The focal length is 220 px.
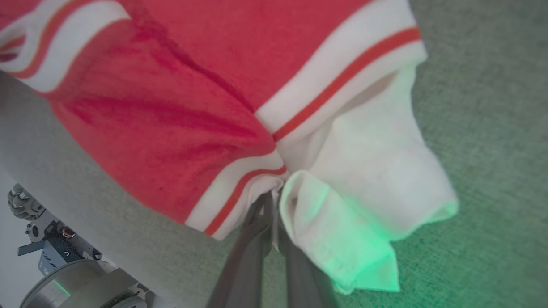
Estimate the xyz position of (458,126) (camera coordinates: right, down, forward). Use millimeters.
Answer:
(59, -9, 70)

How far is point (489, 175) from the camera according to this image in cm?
6.9

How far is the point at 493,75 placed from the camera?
0.066m

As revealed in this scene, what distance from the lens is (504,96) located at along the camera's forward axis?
65 millimetres

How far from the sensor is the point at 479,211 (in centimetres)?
7.1

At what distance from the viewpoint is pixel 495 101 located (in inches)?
2.62

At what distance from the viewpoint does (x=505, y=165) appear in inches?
2.65

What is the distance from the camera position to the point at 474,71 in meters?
0.067

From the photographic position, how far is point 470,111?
0.225 feet

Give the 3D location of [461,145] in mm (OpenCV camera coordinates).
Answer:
(60, -3, 70)

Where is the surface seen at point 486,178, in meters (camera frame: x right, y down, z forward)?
(0.068, 0.008, 0.069)

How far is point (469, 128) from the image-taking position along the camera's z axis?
69mm
